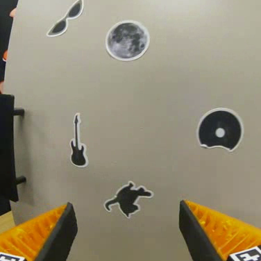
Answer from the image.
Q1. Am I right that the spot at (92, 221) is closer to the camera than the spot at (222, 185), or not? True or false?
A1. False

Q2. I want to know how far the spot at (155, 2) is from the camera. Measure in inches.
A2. Roughly 8.3 inches.

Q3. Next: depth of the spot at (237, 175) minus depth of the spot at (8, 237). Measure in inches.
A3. Around 4.4 inches, I think.

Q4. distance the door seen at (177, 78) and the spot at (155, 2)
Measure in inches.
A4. That's roughly 4.2 inches.

